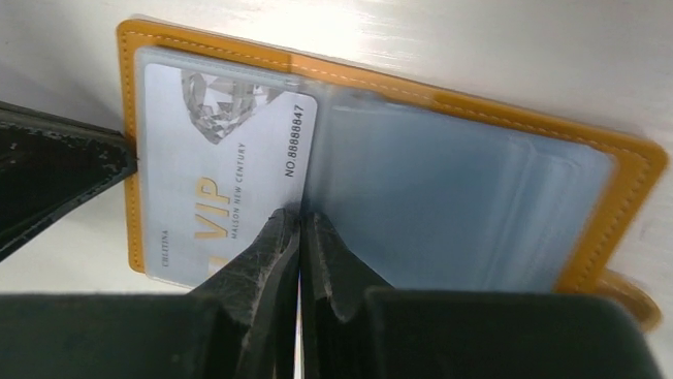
### To tow the card holder located at (479, 194) closer to the centre of the photo, which side of it should the rope be tied to, right or left?
Left.

### If the pale VIP credit card located at (224, 125) were exchanged with the tan-orange wallet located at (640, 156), would the pale VIP credit card located at (224, 125) have to travel leftward in the camera's view?
No.

### To list the tan-orange wallet after the pale VIP credit card located at (224, 125) when naming things across the image from one edge to the other, which edge, left or right, do you begin at?
Left.

